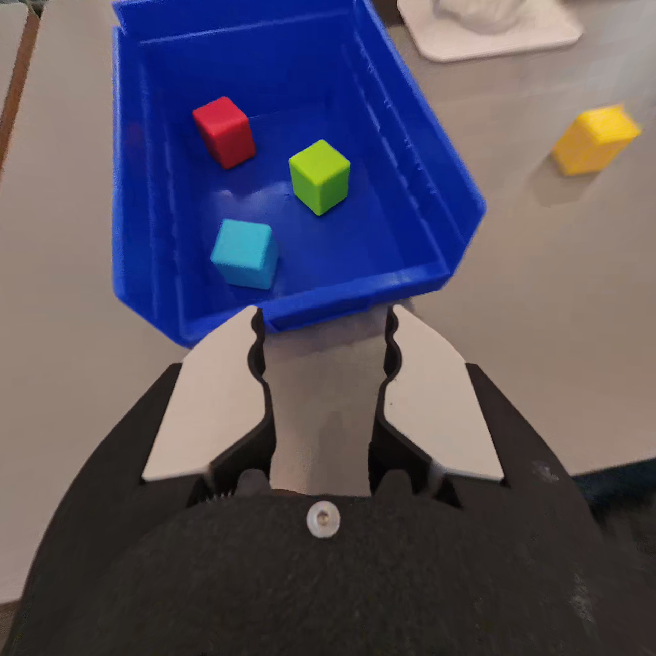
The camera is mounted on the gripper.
How far apart, point to point, are the blue bin near (408,142) and the spot at (366,411)?

Looks like 8.3 inches.

Which has the lower depth value, the blue bin near (408,142) or the red cube near (224,131)?

That's the blue bin.

Give me the depth of the spot at (366,411).

Roughly 8.7 inches.

